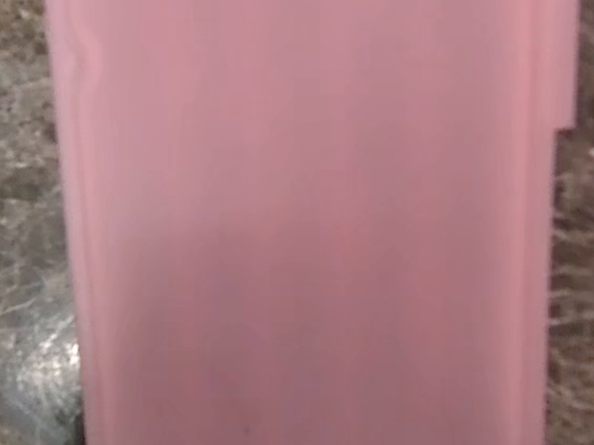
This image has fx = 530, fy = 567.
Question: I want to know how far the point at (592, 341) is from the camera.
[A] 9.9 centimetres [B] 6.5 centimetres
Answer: A

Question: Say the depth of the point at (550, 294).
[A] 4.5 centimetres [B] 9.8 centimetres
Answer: B

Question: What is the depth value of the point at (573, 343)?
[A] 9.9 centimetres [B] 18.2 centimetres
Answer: A

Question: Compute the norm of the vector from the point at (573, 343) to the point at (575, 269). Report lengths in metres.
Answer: 0.013 metres

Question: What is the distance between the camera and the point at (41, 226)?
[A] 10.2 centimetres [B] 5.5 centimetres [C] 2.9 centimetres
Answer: A

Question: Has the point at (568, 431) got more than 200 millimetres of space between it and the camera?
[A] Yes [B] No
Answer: B

